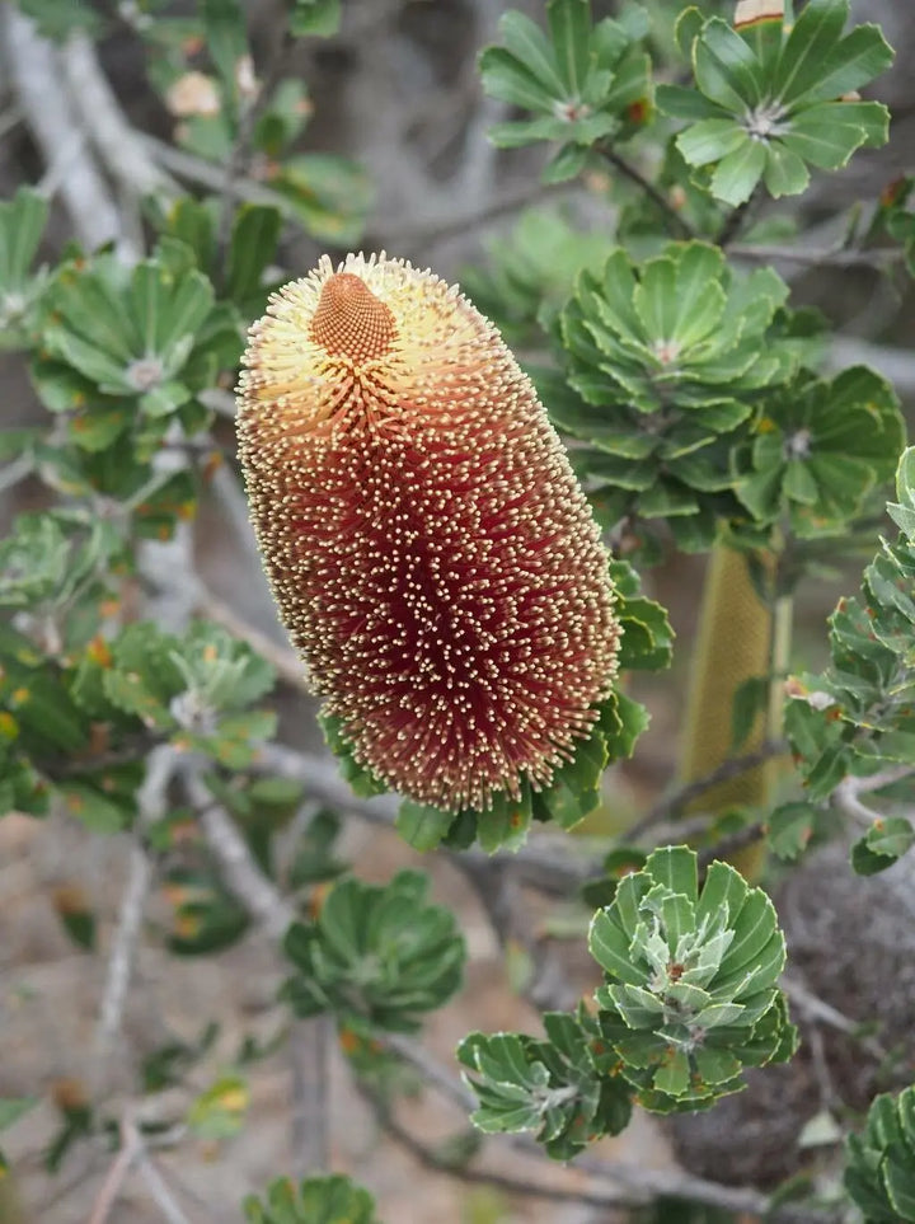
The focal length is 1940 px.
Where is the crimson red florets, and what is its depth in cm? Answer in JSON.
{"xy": [422, 534], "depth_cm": 43.0}
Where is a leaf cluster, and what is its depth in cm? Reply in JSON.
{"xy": [690, 981], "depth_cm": 44.8}
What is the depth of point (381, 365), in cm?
41.9
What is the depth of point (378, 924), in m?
0.592
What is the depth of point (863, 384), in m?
0.540
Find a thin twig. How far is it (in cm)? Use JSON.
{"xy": [134, 897], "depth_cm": 67.1}
